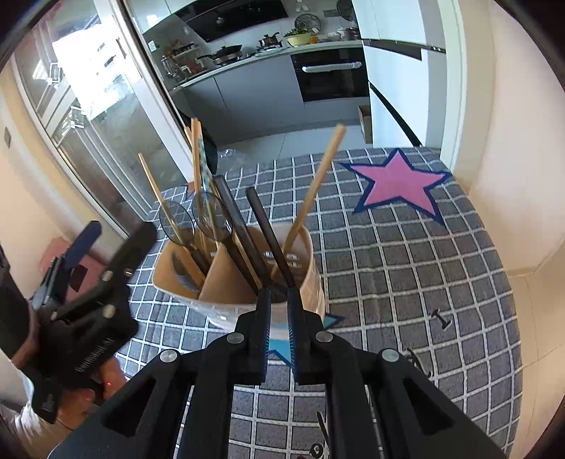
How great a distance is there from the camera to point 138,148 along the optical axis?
59.9cm

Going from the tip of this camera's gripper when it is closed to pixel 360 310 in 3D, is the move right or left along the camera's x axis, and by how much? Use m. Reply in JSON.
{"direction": "right", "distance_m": 0.103}

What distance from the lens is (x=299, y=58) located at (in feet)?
4.033

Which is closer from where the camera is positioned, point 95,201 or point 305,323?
point 305,323

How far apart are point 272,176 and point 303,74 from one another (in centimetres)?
148.3

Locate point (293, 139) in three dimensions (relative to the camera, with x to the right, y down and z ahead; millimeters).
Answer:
(144, -868, 1712)

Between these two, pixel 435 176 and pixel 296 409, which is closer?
pixel 296 409

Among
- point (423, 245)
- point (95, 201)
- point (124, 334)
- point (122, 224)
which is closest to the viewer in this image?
point (124, 334)

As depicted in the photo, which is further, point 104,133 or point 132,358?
point 104,133

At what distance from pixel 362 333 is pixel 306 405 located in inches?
4.28

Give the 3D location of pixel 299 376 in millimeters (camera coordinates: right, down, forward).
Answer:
(9, 49, 68)

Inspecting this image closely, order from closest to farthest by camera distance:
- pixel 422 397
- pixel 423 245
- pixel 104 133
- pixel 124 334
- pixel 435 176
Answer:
1. pixel 422 397
2. pixel 124 334
3. pixel 423 245
4. pixel 435 176
5. pixel 104 133

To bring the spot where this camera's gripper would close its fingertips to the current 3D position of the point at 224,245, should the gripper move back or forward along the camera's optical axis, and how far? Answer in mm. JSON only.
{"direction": "forward", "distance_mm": 76}

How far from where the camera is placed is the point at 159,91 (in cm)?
35.5

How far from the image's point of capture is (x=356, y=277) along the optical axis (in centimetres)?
27.3

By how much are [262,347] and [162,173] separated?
2.572 ft

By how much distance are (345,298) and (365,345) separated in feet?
0.221

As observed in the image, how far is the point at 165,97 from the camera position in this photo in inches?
14.81

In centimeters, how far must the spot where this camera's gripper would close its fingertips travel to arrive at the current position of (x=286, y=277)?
6.2

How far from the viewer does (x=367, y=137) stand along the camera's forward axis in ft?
4.549

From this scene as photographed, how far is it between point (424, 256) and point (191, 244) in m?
0.304

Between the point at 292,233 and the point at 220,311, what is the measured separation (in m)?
0.090

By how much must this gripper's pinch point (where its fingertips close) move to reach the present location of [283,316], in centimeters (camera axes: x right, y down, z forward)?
(0.4, 2.5, 4.1)

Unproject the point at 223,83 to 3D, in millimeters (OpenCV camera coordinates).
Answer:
(-452, -1352, 1468)

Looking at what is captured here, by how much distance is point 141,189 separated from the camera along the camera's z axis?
66.3 centimetres

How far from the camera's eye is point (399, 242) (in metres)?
0.283

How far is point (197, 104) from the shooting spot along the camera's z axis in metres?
1.640
